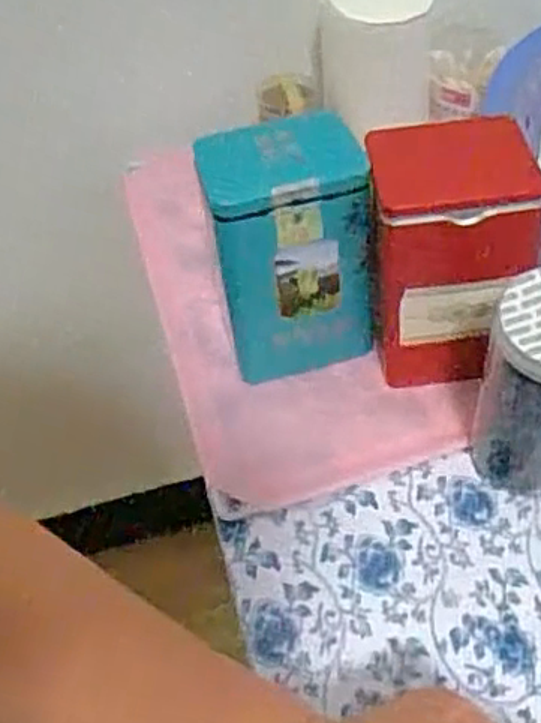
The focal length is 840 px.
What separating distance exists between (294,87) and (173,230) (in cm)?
14.1

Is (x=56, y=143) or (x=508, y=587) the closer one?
(x=508, y=587)

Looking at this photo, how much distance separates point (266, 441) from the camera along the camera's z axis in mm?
497

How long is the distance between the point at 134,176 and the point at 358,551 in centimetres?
37.7

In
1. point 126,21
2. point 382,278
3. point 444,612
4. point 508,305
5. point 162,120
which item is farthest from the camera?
point 162,120

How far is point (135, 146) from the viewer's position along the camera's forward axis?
66.1 cm

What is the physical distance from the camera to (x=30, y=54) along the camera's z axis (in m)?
0.623

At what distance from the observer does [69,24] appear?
0.589 m

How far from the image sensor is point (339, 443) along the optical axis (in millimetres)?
486

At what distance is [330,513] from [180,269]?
21.8cm

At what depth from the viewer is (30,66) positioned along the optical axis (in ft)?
2.071

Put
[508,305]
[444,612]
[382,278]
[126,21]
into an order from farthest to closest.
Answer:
[126,21], [382,278], [444,612], [508,305]

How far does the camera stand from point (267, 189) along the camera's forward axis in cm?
41.4

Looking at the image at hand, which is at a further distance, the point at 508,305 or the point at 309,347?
the point at 309,347

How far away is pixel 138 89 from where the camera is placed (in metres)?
0.621

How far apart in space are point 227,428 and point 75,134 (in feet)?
1.001

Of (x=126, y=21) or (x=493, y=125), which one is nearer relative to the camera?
(x=493, y=125)

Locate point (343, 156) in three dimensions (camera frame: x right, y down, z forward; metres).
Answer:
(0.038, -0.106, 0.424)

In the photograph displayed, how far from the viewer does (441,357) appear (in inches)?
19.52

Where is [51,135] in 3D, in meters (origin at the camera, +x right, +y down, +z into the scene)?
(-0.180, -0.185, 0.672)

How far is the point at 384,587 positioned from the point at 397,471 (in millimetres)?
66

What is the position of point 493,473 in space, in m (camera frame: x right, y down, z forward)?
(0.120, 0.059, 0.460)
